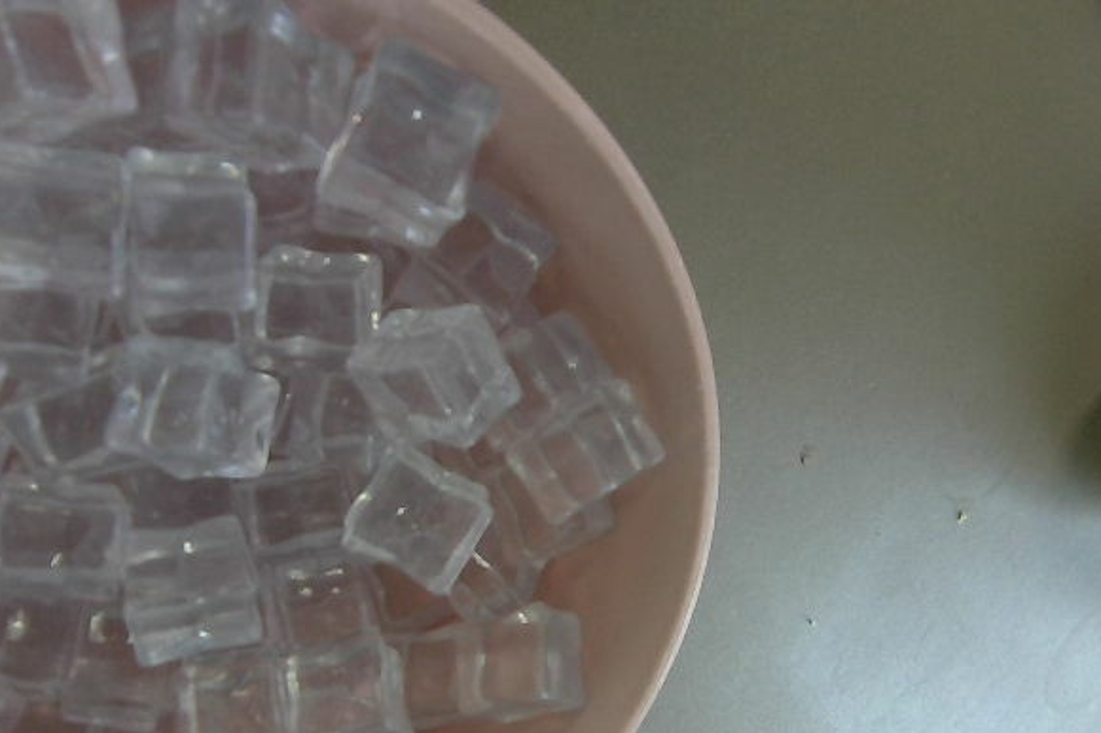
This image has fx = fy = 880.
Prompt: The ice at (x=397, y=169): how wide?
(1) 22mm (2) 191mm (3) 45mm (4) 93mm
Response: (1) 22mm

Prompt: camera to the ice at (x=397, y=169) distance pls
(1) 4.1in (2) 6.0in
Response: (2) 6.0in

